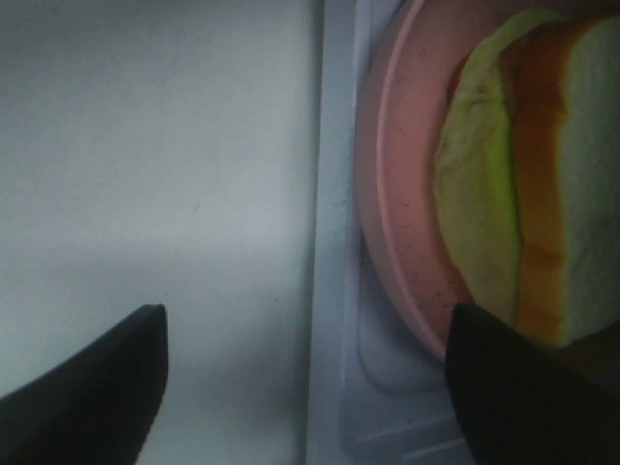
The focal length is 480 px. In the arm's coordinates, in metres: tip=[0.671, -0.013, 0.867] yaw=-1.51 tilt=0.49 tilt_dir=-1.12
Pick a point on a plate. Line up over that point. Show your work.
Plate: pixel (407, 194)
Going straight down, the gripper lands at: (189, 238)
Gap right in the image ≈ 0.078 m
Gap up in the image ≈ 0.023 m
Image right, in the arm's axes = (cos(yaw), sin(yaw)) = (cos(-1.51), sin(-1.51)) = (0.061, -0.998)
Image up, in the arm's axes = (-sin(yaw), cos(yaw)) = (0.998, 0.061)
Move = gap right * image right + gap up * image up = 0.078 * (0.061, -0.998) + 0.023 * (0.998, 0.061) = (0.028, -0.076) m
New position = tip + move = (0.671, -0.013) + (0.028, -0.076) = (0.699, -0.089) m
Length of the move = sqrt(0.028^2 + (-0.076)^2) = 0.081 m
Lined up before moving (within 0.02 m)? 0.081 >= 0.02, so no
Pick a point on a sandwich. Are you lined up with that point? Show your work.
Sandwich: pixel (523, 194)
Going straight down, the gripper lands at: (189, 238)
Gap right in the image ≈ 0.112 m
Gap up in the image ≈ 0.025 m
Image right, in the arm's axes = (cos(yaw), sin(yaw)) = (cos(-1.51), sin(-1.51)) = (0.061, -0.998)
Image up, in the arm's axes = (-sin(yaw), cos(yaw)) = (0.998, 0.061)
Move = gap right * image right + gap up * image up = 0.112 * (0.061, -0.998) + 0.025 * (0.998, 0.061) = (0.032, -0.110) m
New position = tip + move = (0.671, -0.013) + (0.032, -0.110) = (0.703, -0.123) m
Length of the move = sqrt(0.032^2 + (-0.110)^2) = 0.115 m
Lined up (within 0.02 m)? 0.115 >= 0.02, so no
